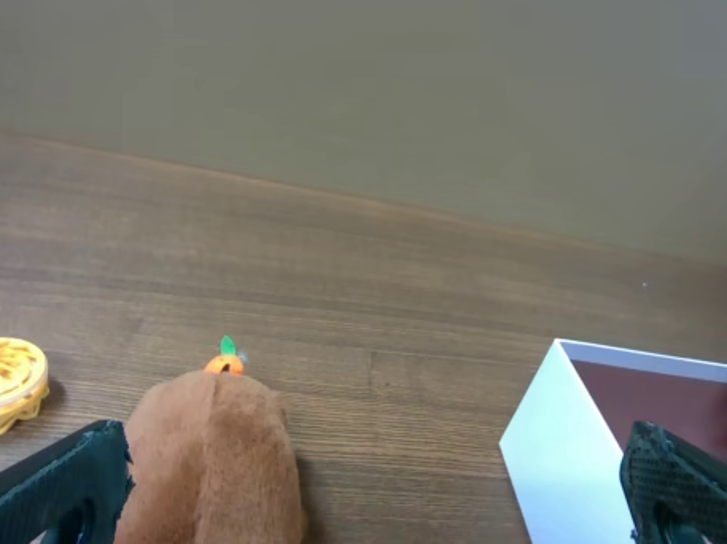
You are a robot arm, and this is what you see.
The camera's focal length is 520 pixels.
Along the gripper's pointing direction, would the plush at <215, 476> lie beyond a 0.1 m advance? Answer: no
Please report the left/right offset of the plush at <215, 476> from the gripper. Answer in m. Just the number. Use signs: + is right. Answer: -0.059
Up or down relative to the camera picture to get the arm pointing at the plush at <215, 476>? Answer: down
